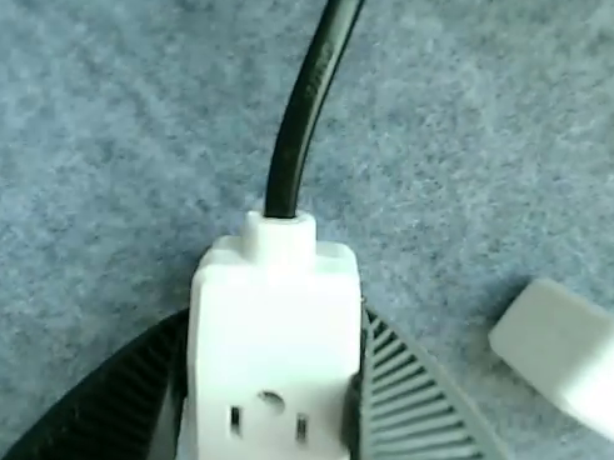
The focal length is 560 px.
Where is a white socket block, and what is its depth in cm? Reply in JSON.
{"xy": [582, 356], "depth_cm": 10.8}
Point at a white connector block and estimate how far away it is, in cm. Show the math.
Position in the image: (276, 294)
Edges: (189, 355), (359, 364)
Span in the image = √((359 - 189)² + (364 - 355)²) = 170 px
Real span ≈ 3.1 cm
Depth = focal length · real span / span in the image = 560 · 3.1 / 170 = 10.2 cm
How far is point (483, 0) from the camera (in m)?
0.111
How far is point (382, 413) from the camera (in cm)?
9.3
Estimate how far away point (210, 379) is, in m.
0.104
